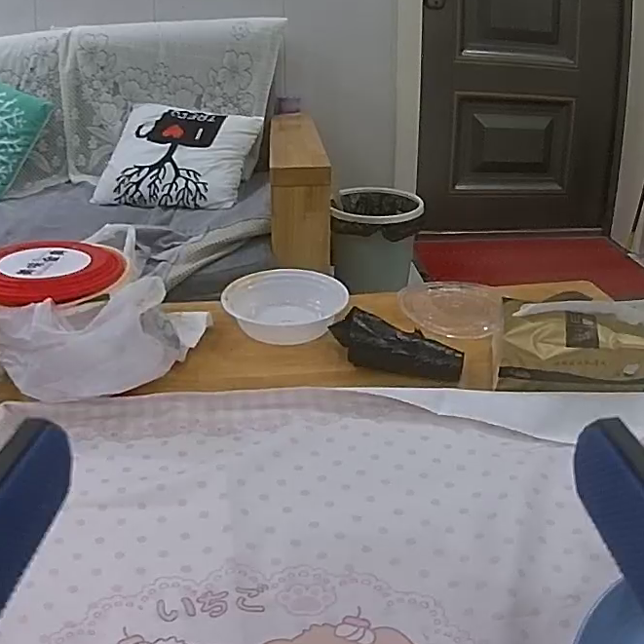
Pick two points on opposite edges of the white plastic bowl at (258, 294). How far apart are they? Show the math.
Physical span ≈ 14.1 cm
Edges: (223, 307), (346, 307)
Apparent span = 346 - 223 = 123 px
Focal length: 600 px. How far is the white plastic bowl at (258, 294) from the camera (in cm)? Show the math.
Distance from the camera = focal length * physical span / apparent span = 600 * 14.1 / 123 = 68.8 cm
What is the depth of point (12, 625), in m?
0.29
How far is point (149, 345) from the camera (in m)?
0.53
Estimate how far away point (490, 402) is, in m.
0.52
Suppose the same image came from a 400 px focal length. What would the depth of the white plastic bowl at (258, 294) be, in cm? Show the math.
Distance from the camera = focal length * physical span / apparent span = 400 * 14.1 / 123 = 45.9 cm
